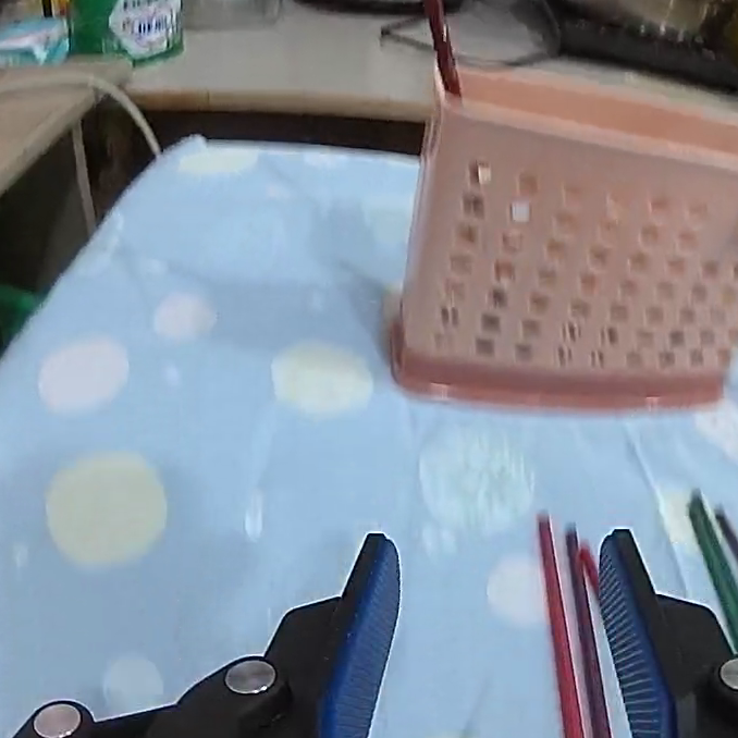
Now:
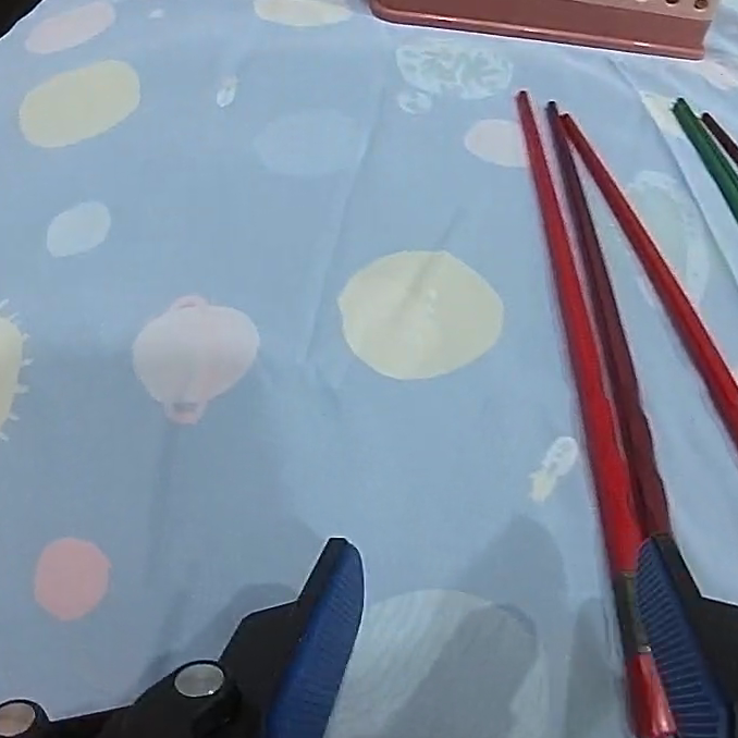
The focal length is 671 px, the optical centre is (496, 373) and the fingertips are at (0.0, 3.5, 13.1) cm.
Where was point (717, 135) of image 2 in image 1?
[728, 539]
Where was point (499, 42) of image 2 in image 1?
[519, 433]
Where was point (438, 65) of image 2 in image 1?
[460, 485]
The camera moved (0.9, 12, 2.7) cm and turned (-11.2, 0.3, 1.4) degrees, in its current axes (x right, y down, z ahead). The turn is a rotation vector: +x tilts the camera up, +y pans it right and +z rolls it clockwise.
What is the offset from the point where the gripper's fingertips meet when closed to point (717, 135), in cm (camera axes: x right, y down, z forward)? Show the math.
Same point in image 1: (728, 539)
Lens distortion: too large to triangulate
Estimated depth ≈ 27.1 cm
Right of the camera ≈ 9.7 cm
Down from the camera ≈ -10.5 cm
From the fingertips = (right, down, depth) − fingertips = (9.7, -10.5, 27.1) − (0.0, 3.5, 13.1) = (9.7, -14.0, 14.0) cm
Is that point where the fingertips would close? no
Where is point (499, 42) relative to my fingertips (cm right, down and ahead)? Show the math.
Same point in image 1: (519, 433)
Lens distortion: too large to triangulate
Estimated depth ≈ 28.6 cm
Right of the camera ≈ 0.1 cm
Down from the camera ≈ -15.4 cm
From the fingertips = (right, down, depth) − fingertips = (0.1, -15.4, 28.6) − (0.0, 3.5, 13.1) = (0.1, -18.9, 15.5) cm
Is that point where the fingertips would close? no
